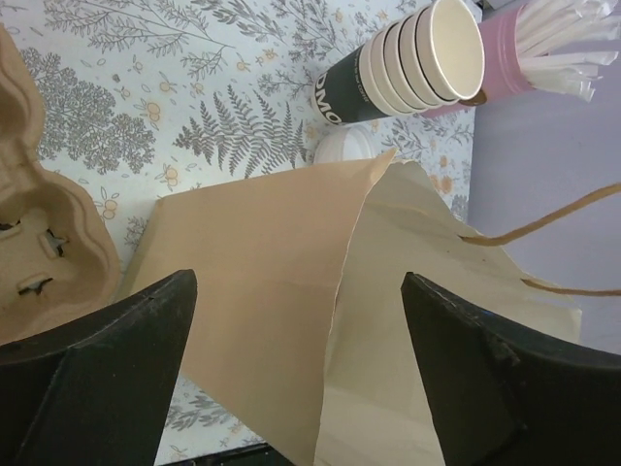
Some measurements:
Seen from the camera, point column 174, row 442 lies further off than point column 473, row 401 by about 268 mm.
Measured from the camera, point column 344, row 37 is 487 mm away.
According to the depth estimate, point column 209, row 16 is 375 mm from the camera.
